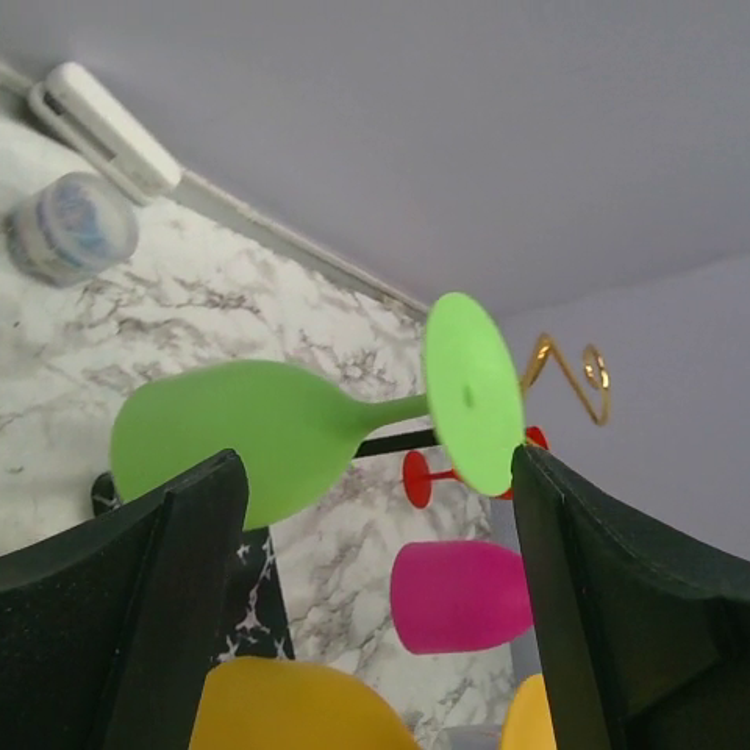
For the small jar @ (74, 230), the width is 8 centimeters.
